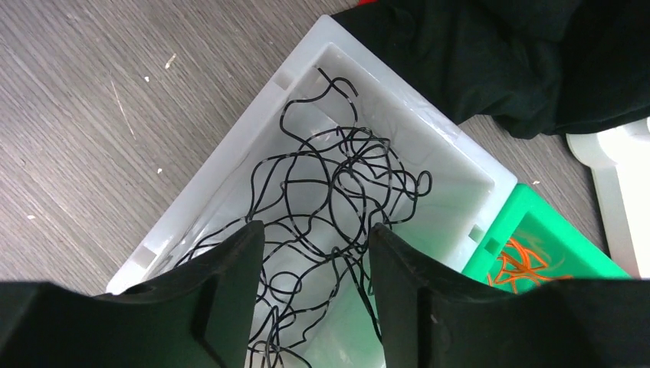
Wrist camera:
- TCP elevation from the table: 6.8 centimeters
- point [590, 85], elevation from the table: 5.5 centimeters
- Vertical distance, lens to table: 21.5 centimeters
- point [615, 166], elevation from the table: 2.7 centimeters
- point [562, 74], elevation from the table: 3.7 centimeters
